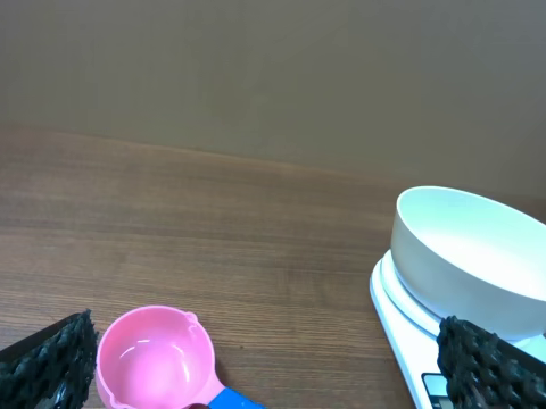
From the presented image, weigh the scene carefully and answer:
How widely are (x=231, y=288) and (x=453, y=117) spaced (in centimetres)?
47.8

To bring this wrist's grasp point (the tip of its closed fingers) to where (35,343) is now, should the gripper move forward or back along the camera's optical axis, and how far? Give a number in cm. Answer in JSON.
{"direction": "back", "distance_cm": 2.0}

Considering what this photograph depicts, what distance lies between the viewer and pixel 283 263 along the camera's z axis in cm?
39.6

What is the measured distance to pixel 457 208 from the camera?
387 mm

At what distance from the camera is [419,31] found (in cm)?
53.5

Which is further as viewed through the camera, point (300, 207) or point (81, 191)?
point (300, 207)

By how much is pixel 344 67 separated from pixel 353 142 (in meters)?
0.124

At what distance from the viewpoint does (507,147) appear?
637 millimetres

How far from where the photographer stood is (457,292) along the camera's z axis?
0.270 metres

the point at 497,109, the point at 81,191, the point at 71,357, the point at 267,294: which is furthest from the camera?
the point at 497,109

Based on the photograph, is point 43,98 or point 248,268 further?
point 43,98

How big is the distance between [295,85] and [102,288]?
15.68 inches

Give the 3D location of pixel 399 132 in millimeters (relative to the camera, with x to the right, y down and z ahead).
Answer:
(212, -120, 614)

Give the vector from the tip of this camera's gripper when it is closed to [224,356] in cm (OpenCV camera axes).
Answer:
(-3.7, 8.4, 18.9)

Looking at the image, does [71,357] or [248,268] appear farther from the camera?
[248,268]

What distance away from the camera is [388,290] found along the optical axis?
34.0cm

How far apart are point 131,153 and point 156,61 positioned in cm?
14.1

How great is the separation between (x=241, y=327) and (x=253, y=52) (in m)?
0.399

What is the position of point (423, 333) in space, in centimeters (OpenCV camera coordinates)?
(12.7, 10.9, 30.7)

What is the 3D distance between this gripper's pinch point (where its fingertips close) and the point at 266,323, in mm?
235

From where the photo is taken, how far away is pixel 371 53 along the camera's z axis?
1.799 ft

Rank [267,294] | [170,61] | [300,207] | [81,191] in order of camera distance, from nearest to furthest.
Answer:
[267,294] < [81,191] < [300,207] < [170,61]

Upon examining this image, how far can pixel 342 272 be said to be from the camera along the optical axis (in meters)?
0.401

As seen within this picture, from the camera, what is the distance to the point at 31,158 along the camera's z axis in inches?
19.44

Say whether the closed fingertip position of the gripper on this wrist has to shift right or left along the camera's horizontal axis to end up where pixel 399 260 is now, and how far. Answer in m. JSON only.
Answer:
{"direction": "right", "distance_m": 0.111}

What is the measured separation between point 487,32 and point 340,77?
224 mm

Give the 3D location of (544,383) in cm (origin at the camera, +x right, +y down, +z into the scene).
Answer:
(4.8, 3.1, 6.3)
